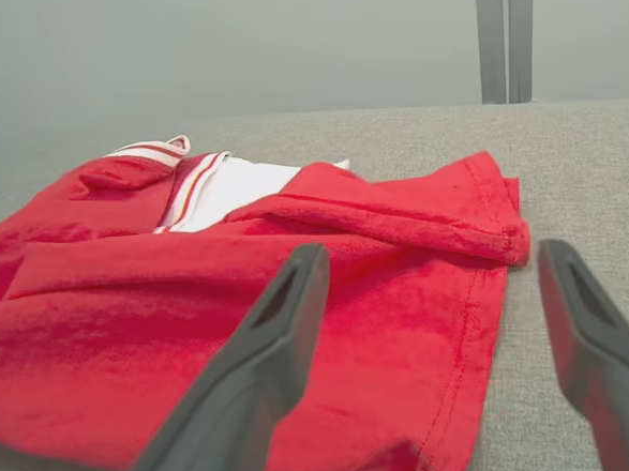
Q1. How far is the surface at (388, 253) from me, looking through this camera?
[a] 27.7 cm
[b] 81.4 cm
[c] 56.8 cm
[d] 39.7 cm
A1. [a]

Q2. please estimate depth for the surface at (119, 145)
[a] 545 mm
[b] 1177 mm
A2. [a]

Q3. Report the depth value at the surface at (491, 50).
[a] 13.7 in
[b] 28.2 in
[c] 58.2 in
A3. [b]

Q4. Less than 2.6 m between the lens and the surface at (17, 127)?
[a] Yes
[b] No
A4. [a]

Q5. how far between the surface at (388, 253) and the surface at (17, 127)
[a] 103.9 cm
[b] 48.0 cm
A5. [a]

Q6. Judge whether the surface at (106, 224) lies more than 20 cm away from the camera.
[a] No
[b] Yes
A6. [b]

